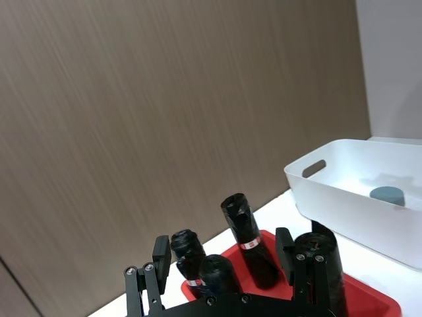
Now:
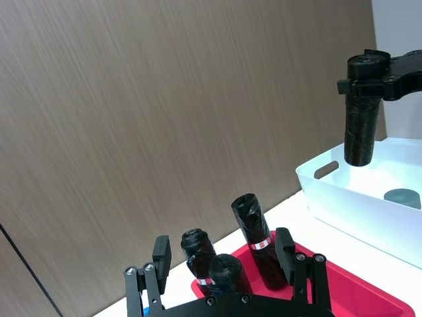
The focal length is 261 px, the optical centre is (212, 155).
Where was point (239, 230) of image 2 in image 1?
[229, 230]
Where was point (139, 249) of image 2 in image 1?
[127, 251]
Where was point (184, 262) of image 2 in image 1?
[174, 263]
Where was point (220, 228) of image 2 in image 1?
[209, 228]
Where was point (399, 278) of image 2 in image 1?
[385, 274]
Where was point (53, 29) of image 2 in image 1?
[35, 25]
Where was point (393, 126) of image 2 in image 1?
[377, 125]
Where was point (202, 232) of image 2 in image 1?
[191, 232]
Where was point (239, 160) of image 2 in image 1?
[228, 160]
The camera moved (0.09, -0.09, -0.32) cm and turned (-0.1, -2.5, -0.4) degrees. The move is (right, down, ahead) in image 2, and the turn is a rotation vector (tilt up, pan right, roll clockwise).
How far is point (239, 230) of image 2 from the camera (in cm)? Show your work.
Same point in image 1: (229, 230)
Lens distortion: small
Without the rotation = (229, 230) rotated by (0.1, 2.5, 0.4) degrees = (240, 230)
Shift in x = 240 − 239 = 1 px, too small to triangulate
Depth ≈ 63.0 cm
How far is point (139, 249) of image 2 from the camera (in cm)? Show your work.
Same point in image 1: (127, 251)
Lens distortion: small
Without the rotation = (127, 251) rotated by (0.1, 2.5, 0.4) degrees = (139, 249)
Shift in x = 139 − 139 = 0 px, too small to triangulate
Depth ≈ 53.0 cm
